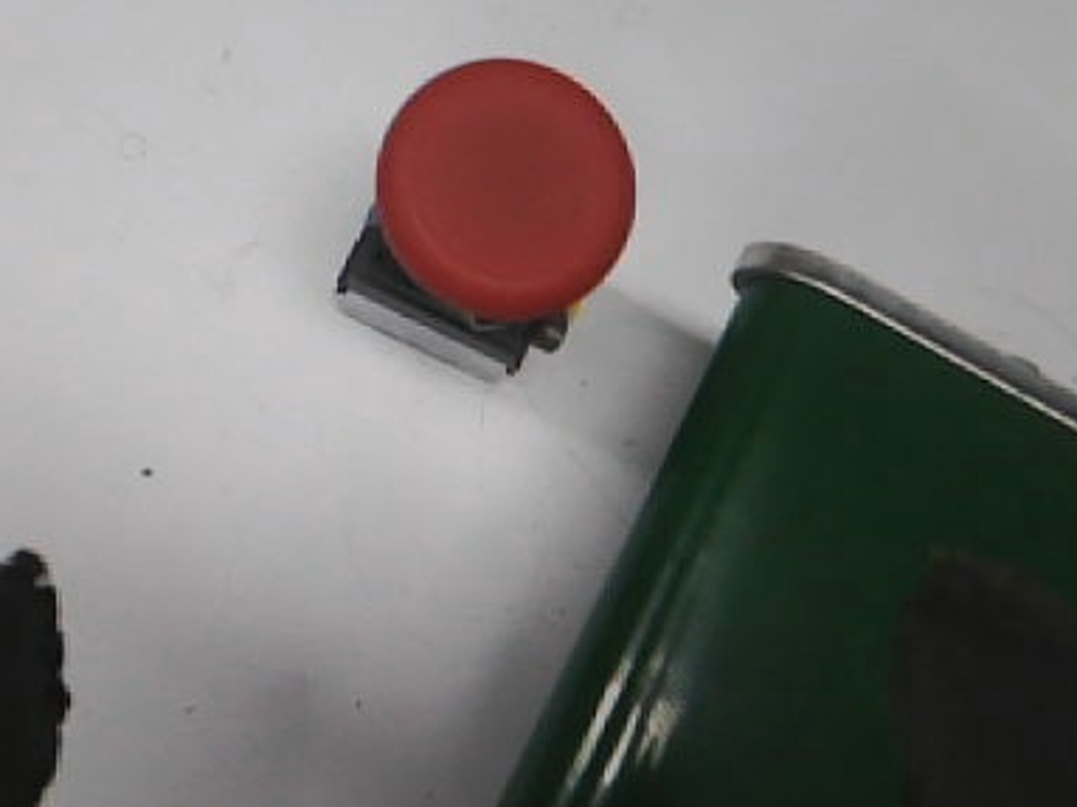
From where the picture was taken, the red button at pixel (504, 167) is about 19.8 cm away.
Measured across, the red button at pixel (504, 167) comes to 3.7 cm.
